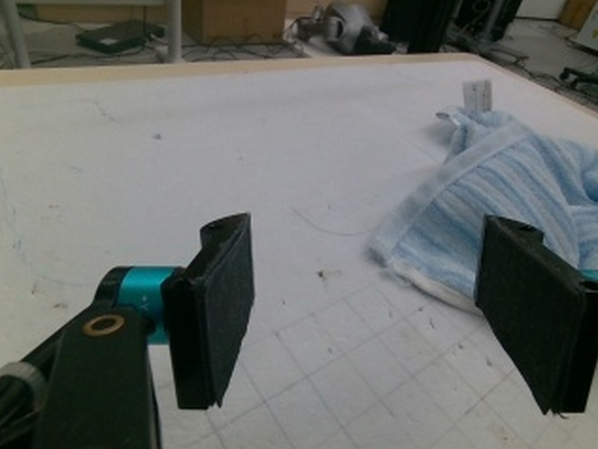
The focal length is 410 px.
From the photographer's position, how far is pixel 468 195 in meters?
0.227

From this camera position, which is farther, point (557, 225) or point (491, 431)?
point (557, 225)

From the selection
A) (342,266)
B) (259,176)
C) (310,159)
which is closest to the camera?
(342,266)

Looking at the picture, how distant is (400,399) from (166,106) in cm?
26.5

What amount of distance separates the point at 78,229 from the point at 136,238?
0.028 m

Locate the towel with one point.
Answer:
(589, 197)

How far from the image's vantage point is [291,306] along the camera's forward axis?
191 mm

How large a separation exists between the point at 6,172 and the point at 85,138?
51 mm

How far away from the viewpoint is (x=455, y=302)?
20.7 centimetres

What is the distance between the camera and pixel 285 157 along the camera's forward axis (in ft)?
0.954

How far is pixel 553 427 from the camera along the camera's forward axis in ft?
0.535

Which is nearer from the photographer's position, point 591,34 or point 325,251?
point 325,251

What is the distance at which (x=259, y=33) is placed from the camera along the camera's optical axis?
2.391m

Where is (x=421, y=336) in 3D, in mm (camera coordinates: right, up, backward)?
(58, -53, -189)

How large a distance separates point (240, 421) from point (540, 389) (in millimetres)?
108

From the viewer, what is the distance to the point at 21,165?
9.35 inches

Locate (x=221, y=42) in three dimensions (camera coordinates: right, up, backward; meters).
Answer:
(-0.426, 1.014, -2.305)

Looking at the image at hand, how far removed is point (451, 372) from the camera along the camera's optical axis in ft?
0.578
